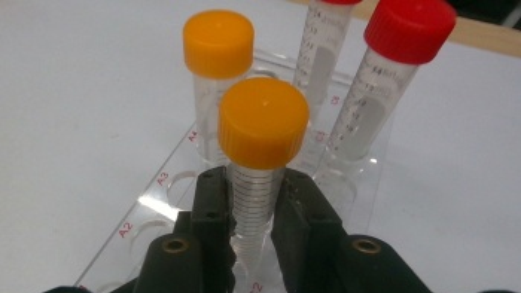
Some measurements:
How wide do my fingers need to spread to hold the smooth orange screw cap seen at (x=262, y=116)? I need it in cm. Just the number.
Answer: 1.6
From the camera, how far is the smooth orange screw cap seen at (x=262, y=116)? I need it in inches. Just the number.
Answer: 2.3
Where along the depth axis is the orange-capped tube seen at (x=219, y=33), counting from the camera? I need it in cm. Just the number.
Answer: 9.1
